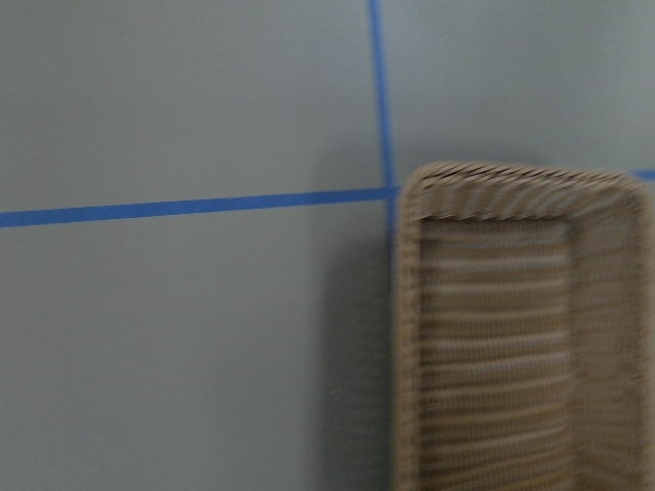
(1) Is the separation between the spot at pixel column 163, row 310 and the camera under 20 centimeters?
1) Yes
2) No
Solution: 2
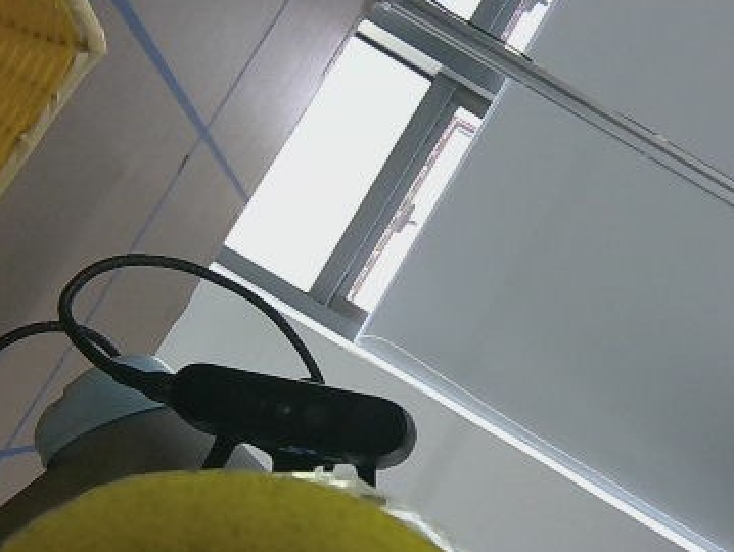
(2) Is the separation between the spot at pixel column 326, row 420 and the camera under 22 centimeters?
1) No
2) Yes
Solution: 1
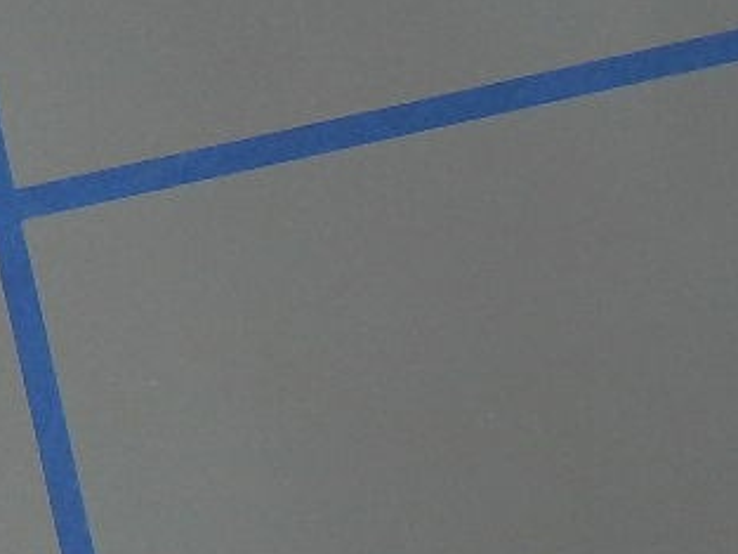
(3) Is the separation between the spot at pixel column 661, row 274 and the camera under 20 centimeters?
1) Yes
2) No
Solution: 2
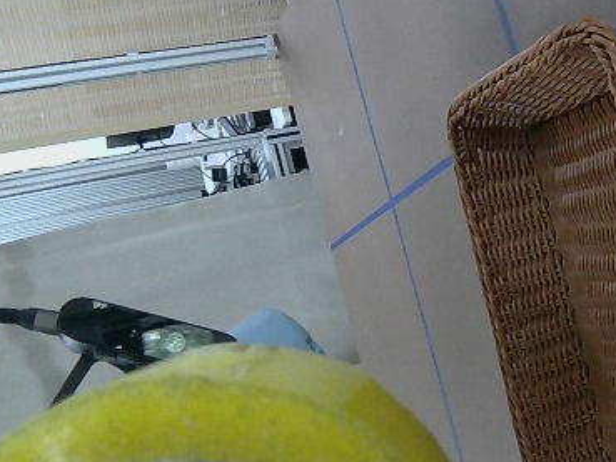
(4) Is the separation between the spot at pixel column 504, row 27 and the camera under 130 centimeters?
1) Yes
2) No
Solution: 1
